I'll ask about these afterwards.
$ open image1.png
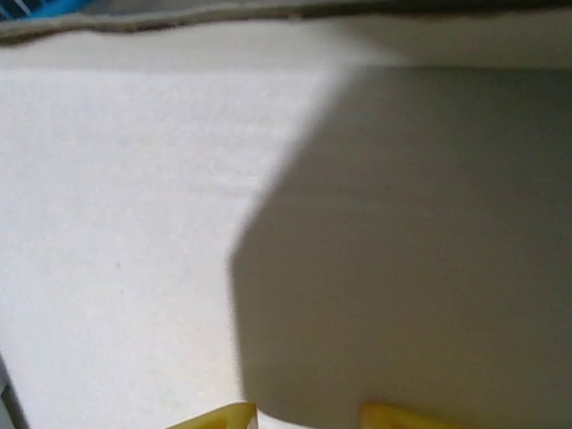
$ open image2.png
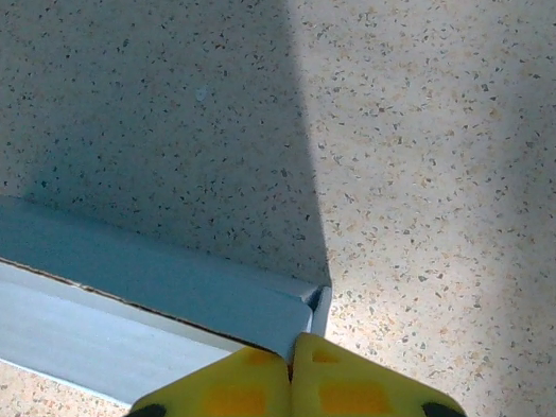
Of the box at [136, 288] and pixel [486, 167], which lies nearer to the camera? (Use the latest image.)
the box at [136, 288]
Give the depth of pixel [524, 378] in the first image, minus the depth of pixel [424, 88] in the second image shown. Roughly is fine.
-161 mm
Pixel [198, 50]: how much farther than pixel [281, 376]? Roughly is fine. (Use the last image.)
approx. 188 mm
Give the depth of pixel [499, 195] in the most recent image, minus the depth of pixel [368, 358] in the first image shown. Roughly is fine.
143 mm
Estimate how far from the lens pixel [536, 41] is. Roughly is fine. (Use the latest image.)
approx. 230 mm
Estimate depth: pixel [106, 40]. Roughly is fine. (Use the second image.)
approx. 271 mm
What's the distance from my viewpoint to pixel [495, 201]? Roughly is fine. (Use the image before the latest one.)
approx. 69 mm
